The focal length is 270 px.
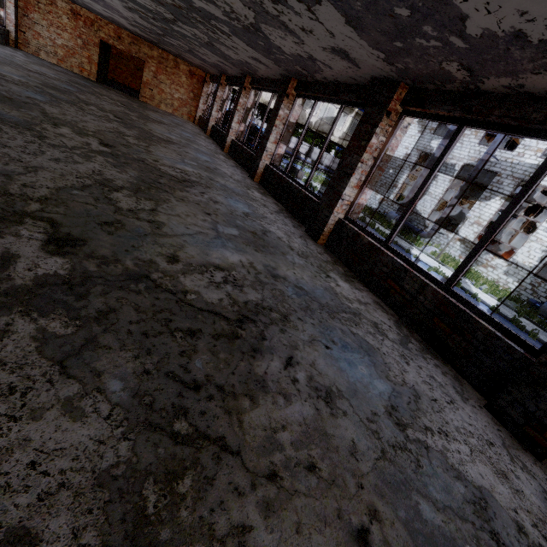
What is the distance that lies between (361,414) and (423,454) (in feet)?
1.76

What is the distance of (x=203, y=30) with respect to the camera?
7.54 meters

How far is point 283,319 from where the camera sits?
9.79 ft

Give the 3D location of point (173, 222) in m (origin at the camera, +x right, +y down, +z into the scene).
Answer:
(-1.45, -0.73, 3.95)

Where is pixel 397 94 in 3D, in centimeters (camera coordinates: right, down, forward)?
(216, -313, 478)

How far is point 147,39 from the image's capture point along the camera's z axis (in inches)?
614

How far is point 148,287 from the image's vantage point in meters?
2.53

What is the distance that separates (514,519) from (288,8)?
20.3 feet

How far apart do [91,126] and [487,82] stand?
804cm

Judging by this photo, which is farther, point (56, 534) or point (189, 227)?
point (189, 227)

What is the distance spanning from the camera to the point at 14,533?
103 centimetres

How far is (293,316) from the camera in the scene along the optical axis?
311 centimetres

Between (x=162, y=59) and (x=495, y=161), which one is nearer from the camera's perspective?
(x=162, y=59)

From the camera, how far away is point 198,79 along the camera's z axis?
1864cm

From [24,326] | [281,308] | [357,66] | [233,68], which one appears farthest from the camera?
[233,68]

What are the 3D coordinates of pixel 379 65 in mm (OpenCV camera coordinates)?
(1725, -3400, 4469)

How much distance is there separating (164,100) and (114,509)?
22.6m

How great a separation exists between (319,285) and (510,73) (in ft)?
10.8

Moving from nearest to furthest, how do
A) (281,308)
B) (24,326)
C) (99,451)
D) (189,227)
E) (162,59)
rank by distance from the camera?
(99,451)
(24,326)
(281,308)
(189,227)
(162,59)

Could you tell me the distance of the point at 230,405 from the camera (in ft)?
6.06

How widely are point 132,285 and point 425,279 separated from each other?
3923 millimetres

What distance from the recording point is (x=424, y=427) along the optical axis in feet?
7.96
